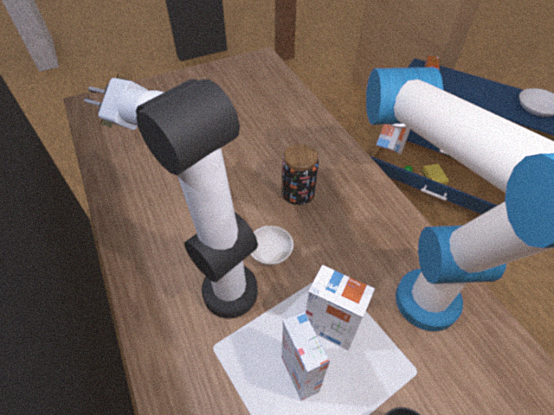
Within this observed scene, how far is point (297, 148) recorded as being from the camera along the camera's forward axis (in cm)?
94.5

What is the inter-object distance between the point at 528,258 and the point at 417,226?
3.142 feet

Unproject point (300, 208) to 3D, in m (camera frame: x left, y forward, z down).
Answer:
(-0.061, 1.008, 0.003)

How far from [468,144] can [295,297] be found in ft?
1.58

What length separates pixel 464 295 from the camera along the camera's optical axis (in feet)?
2.82

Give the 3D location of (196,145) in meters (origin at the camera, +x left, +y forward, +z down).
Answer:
(0.098, 0.482, -0.076)

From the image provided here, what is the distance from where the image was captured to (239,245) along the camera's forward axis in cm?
68.0

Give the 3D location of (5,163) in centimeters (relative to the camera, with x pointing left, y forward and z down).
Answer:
(64.0, 92.6, -10.3)

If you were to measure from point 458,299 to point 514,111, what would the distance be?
107.0 centimetres

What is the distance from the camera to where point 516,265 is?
1597 mm

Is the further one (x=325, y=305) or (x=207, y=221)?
(x=325, y=305)

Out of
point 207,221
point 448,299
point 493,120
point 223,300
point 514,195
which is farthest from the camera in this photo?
point 223,300

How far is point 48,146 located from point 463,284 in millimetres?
2062

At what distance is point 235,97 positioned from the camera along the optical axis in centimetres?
130.3

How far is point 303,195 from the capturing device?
3.217 feet

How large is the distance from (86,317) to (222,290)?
1.866 feet

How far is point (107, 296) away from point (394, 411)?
3.938 feet

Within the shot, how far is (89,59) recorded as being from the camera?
255.0 cm

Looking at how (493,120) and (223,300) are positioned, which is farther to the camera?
(223,300)

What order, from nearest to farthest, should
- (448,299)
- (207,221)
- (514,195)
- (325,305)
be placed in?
1. (514,195)
2. (207,221)
3. (325,305)
4. (448,299)

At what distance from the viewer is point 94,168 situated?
1.10 m

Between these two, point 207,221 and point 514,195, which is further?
point 207,221

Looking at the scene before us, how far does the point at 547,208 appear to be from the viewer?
0.40 m
